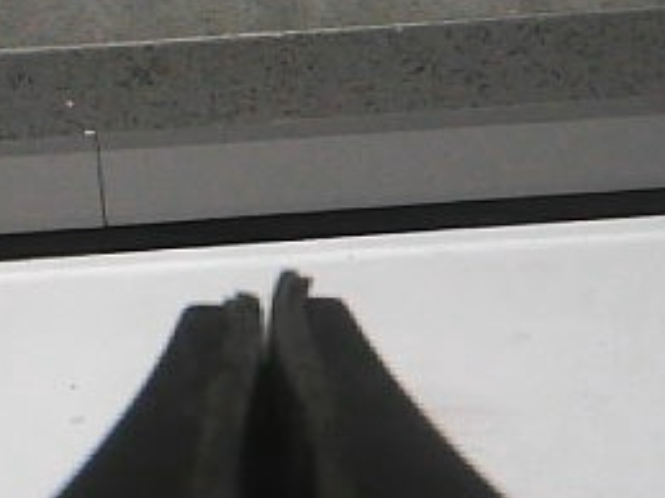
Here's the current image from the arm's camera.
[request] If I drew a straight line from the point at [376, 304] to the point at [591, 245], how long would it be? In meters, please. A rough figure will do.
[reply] 0.10 meters.
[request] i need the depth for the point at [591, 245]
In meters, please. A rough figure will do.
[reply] 0.54 meters.
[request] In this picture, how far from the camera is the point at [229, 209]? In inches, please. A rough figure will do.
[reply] 22 inches.
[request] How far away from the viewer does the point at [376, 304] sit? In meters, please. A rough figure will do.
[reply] 0.51 meters.
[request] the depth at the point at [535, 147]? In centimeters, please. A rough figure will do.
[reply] 54 centimeters.
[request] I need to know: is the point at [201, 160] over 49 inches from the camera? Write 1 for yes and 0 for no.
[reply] 0
